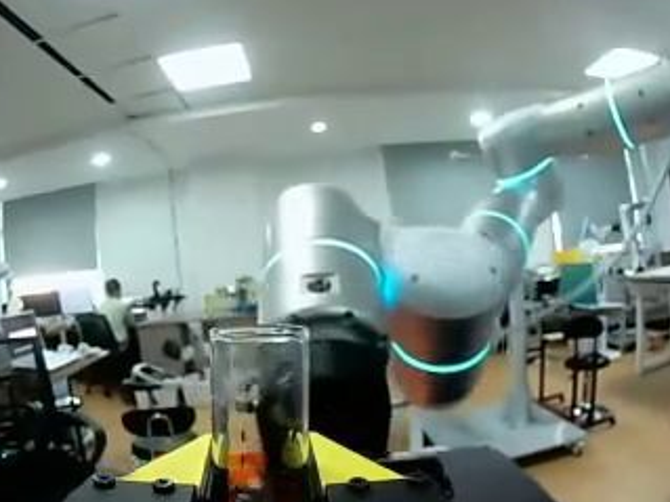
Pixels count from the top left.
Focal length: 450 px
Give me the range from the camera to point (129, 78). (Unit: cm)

roughly 292.1 cm

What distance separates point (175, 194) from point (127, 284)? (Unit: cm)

roughly 121.9 cm

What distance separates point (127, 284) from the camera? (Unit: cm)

roughly 481.2 cm

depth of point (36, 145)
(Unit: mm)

roughly 3524 mm

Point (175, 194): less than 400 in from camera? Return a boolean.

true

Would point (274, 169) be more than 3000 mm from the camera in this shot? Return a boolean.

true

